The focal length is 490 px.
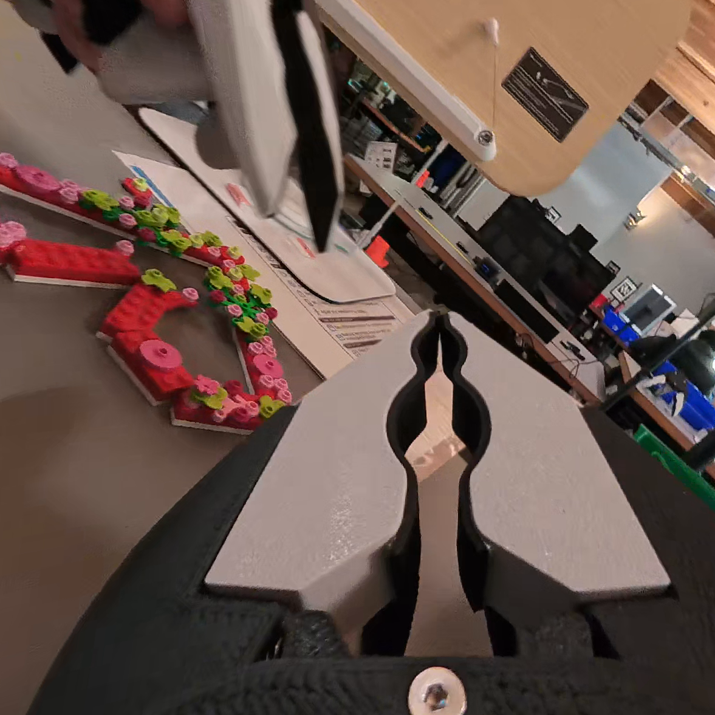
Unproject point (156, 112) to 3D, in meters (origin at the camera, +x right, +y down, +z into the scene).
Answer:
(-0.157, -0.203, 0.443)

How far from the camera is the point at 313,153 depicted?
200 millimetres

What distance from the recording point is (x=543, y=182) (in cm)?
39.9

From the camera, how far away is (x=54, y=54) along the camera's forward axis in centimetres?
24.7

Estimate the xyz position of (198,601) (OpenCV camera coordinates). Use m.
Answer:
(-0.019, 0.032, 0.068)

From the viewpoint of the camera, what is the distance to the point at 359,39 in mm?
375

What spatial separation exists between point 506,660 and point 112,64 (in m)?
0.20

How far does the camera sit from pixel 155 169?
1.218ft

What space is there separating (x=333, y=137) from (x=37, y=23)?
0.402 feet

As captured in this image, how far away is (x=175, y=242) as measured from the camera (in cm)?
28.4

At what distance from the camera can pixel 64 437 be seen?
181mm

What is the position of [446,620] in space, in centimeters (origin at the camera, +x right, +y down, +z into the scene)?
(4.3, 11.8, 21.5)

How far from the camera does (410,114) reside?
14.441ft

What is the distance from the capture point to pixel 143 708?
0.06 meters
